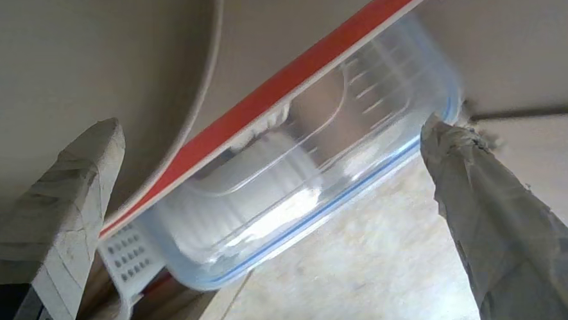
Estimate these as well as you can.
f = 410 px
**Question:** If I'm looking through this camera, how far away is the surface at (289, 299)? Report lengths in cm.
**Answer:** around 68.0cm

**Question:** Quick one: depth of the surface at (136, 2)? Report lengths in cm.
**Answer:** around 16.3cm

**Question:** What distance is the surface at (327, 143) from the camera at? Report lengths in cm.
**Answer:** around 37.6cm

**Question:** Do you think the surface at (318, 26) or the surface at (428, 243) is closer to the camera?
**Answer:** the surface at (318, 26)

